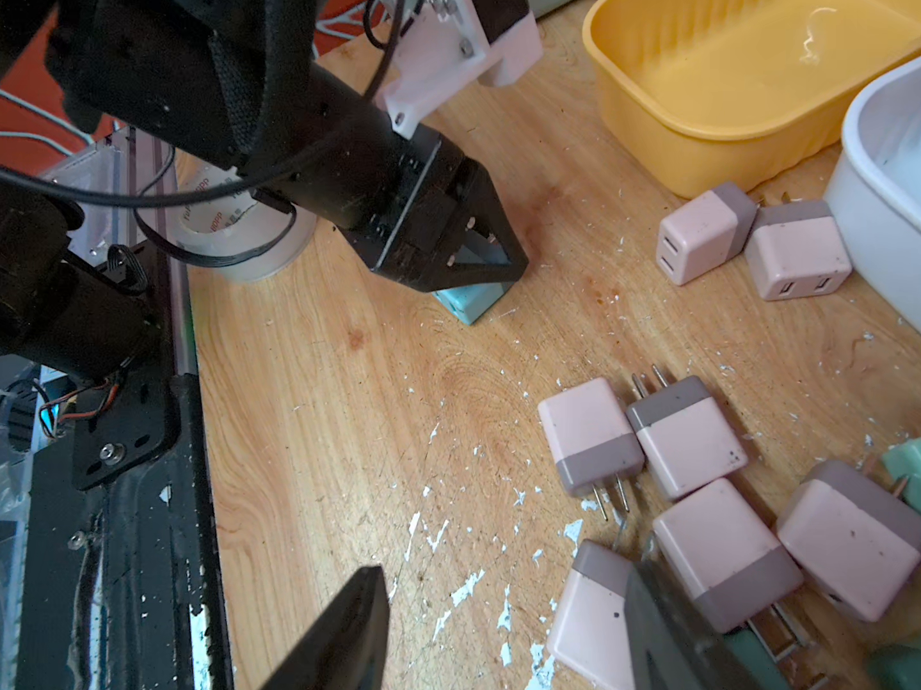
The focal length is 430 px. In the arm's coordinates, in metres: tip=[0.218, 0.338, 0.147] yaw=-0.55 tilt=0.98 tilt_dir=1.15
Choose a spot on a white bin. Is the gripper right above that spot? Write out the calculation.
White bin: at (888, 136)
Spot straight below the gripper: (558, 593)
Gap right in the image ≈ 0.207 m
Gap up in the image ≈ 0.219 m
Image right, in the arm's axes = (cos(yaw), sin(yaw)) = (cos(-0.55), sin(-0.55)) = (0.853, -0.523)
Image up, in the arm's axes = (-sin(yaw), cos(yaw)) = (0.523, 0.853)
Move = gap right * image right + gap up * image up = 0.207 * (0.853, -0.523) + 0.219 * (0.523, 0.853) = (0.291, 0.079) m
Target = tip + move = (0.218, 0.338) + (0.291, 0.079) = (0.509, 0.417) m
Distance to move = sqrt(0.291^2 + 0.079^2) = 0.302 m
Lined up (within 0.02 m)? 0.302 >= 0.02, so no
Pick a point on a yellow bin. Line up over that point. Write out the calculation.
Yellow bin: at (734, 56)
Spot straight below the gripper: (558, 593)
Gap right in the image ≈ 0.160 m
Gap up in the image ≈ 0.351 m
Image right, in the arm's axes = (cos(yaw), sin(yaw)) = (cos(-0.55), sin(-0.55)) = (0.853, -0.523)
Image up, in the arm's axes = (-sin(yaw), cos(yaw)) = (0.523, 0.853)
Move = gap right * image right + gap up * image up = 0.160 * (0.853, -0.523) + 0.351 * (0.523, 0.853) = (0.320, 0.216) m
Target = tip + move = (0.218, 0.338) + (0.320, 0.216) = (0.538, 0.554) m
Distance to move = sqrt(0.320^2 + 0.216^2) = 0.386 m
Lined up to begin with (within 0.02 m)? 0.386 >= 0.02, so no
